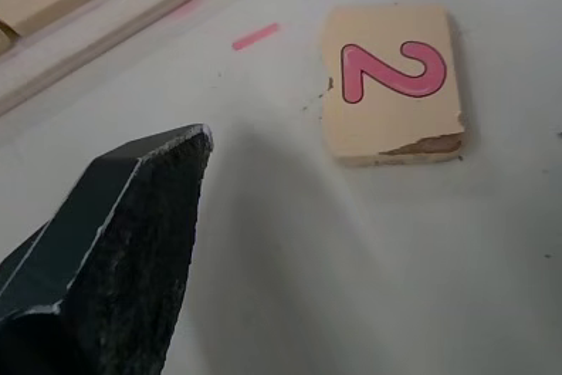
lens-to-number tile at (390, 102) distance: 110mm
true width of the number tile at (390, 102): 25mm
